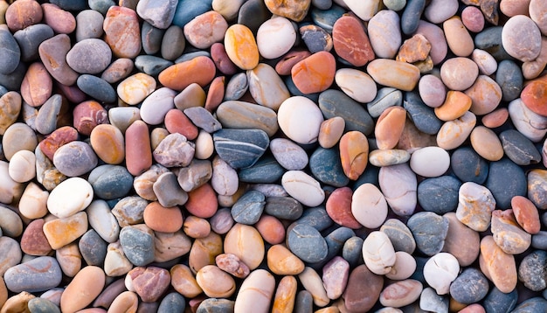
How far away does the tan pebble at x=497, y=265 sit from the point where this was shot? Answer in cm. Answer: 56.1 cm
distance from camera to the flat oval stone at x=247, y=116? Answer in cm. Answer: 58.7 cm
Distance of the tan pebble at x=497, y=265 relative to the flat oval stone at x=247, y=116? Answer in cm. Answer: 20.8 cm
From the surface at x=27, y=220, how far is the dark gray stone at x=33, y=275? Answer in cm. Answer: 4.5 cm
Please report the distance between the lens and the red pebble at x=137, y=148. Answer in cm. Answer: 57.9 cm
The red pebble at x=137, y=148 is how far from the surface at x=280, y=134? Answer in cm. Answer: 10.7 cm
